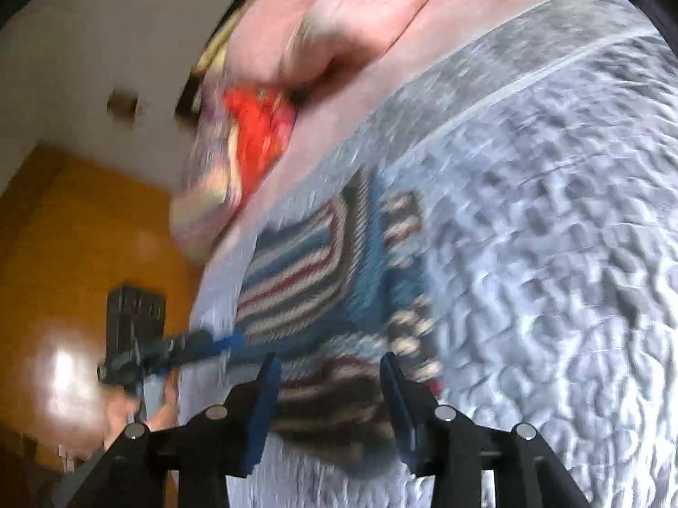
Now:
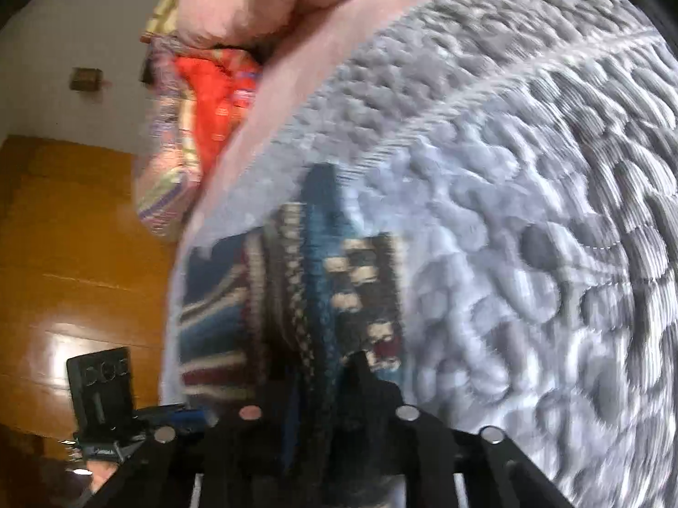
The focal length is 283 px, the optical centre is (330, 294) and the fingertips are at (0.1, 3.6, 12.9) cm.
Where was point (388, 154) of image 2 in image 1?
[408, 159]
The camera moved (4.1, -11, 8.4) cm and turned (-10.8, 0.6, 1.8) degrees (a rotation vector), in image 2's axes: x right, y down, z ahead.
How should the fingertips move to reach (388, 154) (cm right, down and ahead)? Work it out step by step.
Same point in image 1: (408, 159)
Lens distortion: too large to triangulate
Estimated depth ≈ 16.7 cm
Right of the camera ≈ 3.8 cm
Down from the camera ≈ -9.2 cm
From the fingertips = (right, down, depth) - fingertips = (3.8, -9.2, 16.7) - (0.1, 3.6, 12.9) = (3.7, -12.8, 3.8) cm
Would the fingertips close on that exact spot? no
